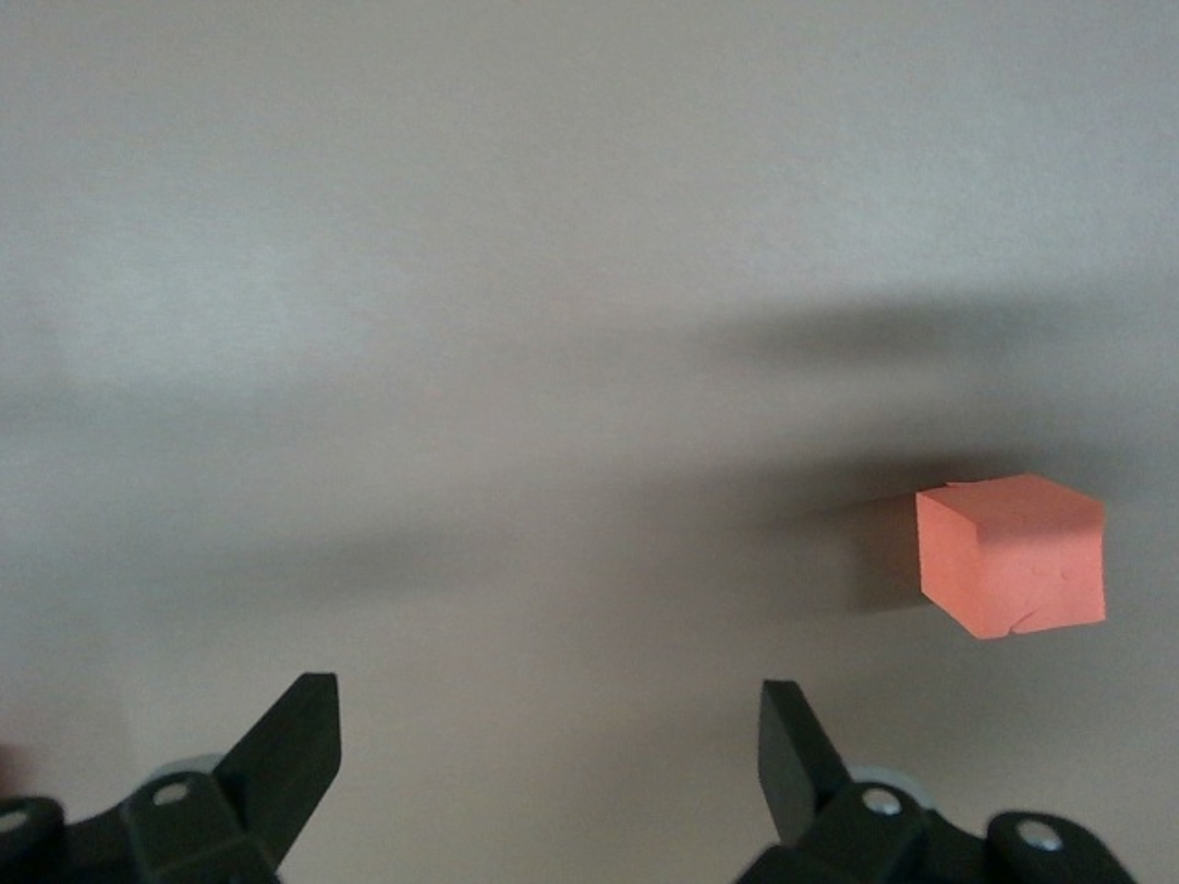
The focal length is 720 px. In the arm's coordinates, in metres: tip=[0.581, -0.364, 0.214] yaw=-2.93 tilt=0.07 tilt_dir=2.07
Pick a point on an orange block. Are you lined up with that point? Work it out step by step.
Orange block: at (1008, 544)
Going straight down, the gripper lands at: (567, 502)
Gap right in the picture ≈ 0.202 m
Gap up in the picture ≈ -0.011 m
Picture right, in the arm's axes = (cos(yaw), sin(yaw)) = (cos(-2.93), sin(-2.93)) = (-0.978, -0.210)
Picture up, in the arm's axes = (-sin(yaw), cos(yaw)) = (0.210, -0.978)
Move = gap right × picture right + gap up × picture up = 0.202 × (-0.978, -0.210) + (-0.011) × (0.210, -0.978) = (-0.200, -0.032) m
Goal = tip + move = (0.581, -0.364) + (-0.200, -0.032) = (0.381, -0.396) m
Length of the move = √((-0.200)² + (-0.032)²) = 0.203 m
Lined up (within 0.02 m)? 0.203 ≥ 0.02, so no
